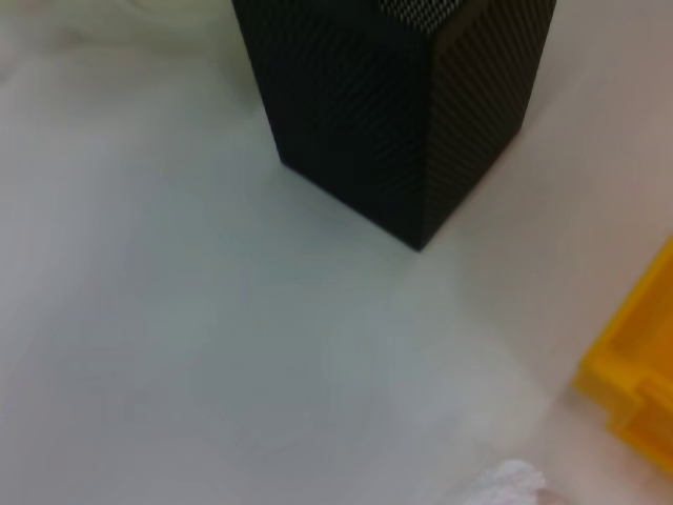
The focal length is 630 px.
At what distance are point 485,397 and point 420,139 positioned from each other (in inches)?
3.57

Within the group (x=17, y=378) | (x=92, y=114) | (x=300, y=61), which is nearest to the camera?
(x=300, y=61)

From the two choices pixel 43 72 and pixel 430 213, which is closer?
pixel 430 213

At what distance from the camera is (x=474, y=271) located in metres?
0.235

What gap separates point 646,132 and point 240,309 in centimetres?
17.3

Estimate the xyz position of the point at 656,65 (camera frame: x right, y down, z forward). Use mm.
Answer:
(130, -78, 267)

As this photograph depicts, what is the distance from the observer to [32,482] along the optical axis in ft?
0.712

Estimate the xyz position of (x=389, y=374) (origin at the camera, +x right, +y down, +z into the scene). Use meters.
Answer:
(0.016, 0.042, 0.222)

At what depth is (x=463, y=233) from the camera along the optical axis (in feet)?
0.793

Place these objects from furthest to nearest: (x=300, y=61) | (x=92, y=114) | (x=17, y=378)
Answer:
1. (x=92, y=114)
2. (x=17, y=378)
3. (x=300, y=61)

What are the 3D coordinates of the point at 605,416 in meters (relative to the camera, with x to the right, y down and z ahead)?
(0.085, 0.053, 0.209)

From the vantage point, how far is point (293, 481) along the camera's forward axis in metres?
0.210

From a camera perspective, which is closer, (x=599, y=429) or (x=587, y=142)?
(x=599, y=429)

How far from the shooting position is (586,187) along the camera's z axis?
24.6 centimetres

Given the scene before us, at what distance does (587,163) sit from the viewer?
0.250 metres

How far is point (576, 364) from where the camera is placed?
21.7cm

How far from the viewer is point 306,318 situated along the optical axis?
233mm

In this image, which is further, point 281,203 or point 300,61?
point 281,203

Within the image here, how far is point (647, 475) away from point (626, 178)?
0.108 m

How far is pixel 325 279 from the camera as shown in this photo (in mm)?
239

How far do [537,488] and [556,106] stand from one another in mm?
149

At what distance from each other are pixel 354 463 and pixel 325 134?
0.364ft

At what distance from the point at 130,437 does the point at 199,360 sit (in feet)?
0.111
